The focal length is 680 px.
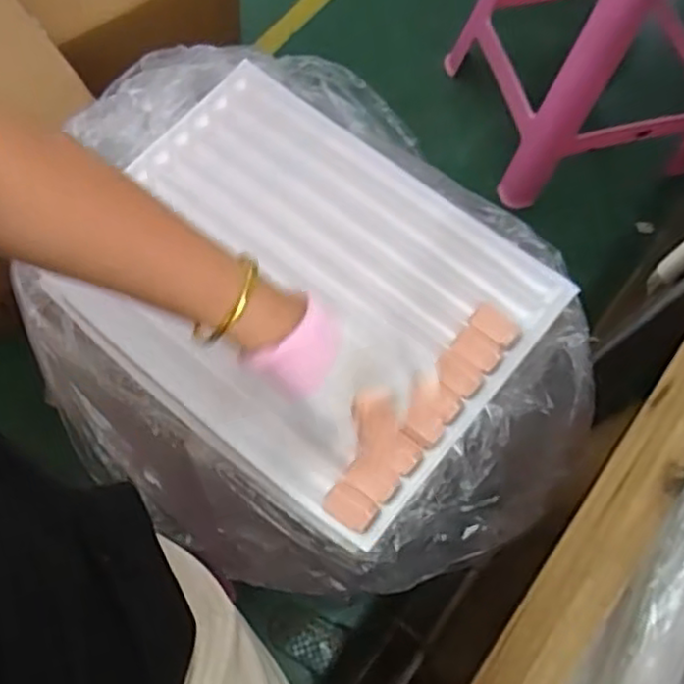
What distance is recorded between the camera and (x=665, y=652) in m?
0.37

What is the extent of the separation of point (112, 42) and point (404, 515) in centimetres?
83.1

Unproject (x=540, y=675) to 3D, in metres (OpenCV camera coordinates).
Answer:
(0.099, 0.171, 0.354)

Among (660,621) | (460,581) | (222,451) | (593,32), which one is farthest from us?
(593,32)

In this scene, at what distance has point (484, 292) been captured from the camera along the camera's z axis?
2.087 ft

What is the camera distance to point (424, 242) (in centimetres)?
65.6

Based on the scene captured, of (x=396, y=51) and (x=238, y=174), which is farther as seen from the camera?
(x=396, y=51)

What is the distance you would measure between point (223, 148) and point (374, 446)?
33.0cm

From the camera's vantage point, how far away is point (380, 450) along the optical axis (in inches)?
21.41

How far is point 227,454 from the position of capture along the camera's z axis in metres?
0.57

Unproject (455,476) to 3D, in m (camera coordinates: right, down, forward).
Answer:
(0.097, 0.120, 0.614)

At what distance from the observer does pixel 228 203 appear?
2.149 feet

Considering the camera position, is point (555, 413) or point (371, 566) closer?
point (371, 566)

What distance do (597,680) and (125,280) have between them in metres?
0.34

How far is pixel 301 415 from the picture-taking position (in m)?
0.57

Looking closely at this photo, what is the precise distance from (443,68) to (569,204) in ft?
1.19

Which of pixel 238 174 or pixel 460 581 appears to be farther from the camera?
pixel 460 581

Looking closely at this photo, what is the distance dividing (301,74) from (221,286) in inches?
20.28

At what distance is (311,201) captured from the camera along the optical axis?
66.5 cm

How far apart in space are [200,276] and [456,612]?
665 mm

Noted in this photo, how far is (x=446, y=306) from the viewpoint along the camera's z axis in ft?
2.07

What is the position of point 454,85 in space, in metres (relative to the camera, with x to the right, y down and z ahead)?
(0.203, -0.481, 1.370)

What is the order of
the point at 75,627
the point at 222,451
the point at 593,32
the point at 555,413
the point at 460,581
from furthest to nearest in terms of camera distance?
the point at 593,32 → the point at 460,581 → the point at 555,413 → the point at 222,451 → the point at 75,627
